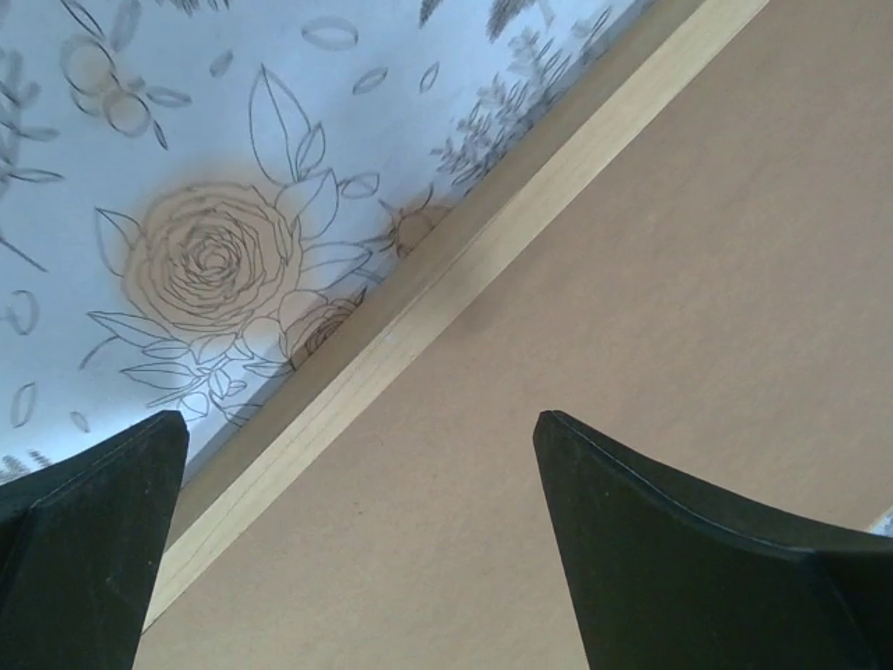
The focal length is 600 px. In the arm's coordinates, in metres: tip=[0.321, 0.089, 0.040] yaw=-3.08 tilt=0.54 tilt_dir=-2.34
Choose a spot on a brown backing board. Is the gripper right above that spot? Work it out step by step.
Brown backing board: pixel (708, 313)
Going straight down, the gripper lands at: (338, 380)
Error right in the picture ≈ 0.153 m
Error up in the picture ≈ -0.012 m (as if seen from straight overhead; perspective puts the point's pixel above the landing spot)
Picture right, in the arm's axes = (cos(yaw), sin(yaw)) = (cos(-3.08), sin(-3.08)) = (-0.998, -0.062)
Picture up, in the arm's axes = (-sin(yaw), cos(yaw)) = (0.062, -0.998)
Move = error right * picture right + error up * picture up = 0.153 * (-0.998, -0.062) + (-0.012) * (0.062, -0.998) = (-0.153, 0.002) m
Target = tip + move = (0.321, 0.089) + (-0.153, 0.002) = (0.168, 0.091) m
Distance to move = sqrt((-0.153)^2 + 0.002^2) = 0.153 m
Lined up (within 0.02 m)? 0.153 >= 0.02, so no
